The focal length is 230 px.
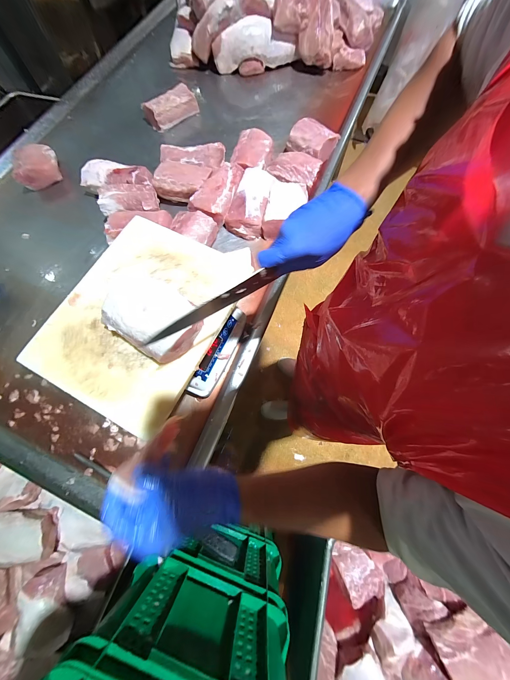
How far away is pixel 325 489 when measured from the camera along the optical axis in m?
0.293

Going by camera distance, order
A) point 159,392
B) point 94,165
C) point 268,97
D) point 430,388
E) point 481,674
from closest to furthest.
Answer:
point 430,388
point 159,392
point 481,674
point 94,165
point 268,97

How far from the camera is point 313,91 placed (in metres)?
1.027

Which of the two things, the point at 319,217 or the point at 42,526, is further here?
the point at 42,526

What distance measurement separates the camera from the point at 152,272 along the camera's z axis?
485mm

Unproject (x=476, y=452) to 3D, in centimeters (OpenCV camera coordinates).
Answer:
(11.3, 5.7, 11.8)

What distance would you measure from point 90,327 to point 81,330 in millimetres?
19

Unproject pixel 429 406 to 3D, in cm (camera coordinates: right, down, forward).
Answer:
(10.6, 4.0, 13.9)

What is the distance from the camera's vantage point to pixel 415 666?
552 mm

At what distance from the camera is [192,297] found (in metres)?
0.457

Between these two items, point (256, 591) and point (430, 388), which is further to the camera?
point (256, 591)

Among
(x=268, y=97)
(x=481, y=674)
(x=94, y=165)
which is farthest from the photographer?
(x=268, y=97)

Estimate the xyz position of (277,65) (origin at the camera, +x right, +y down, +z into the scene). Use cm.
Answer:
(9.7, -120.3, 100.8)

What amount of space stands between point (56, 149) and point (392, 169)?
1.188 metres

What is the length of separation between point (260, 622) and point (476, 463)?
644 mm

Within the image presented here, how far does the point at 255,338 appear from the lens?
1.931 ft

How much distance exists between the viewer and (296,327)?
5.024 feet

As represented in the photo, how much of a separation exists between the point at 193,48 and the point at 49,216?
943 millimetres

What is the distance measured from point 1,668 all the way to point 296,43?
2.172 m

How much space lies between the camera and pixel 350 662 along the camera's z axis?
571 mm

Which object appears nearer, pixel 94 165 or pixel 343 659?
pixel 343 659

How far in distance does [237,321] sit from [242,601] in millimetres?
622

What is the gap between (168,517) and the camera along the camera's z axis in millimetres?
221
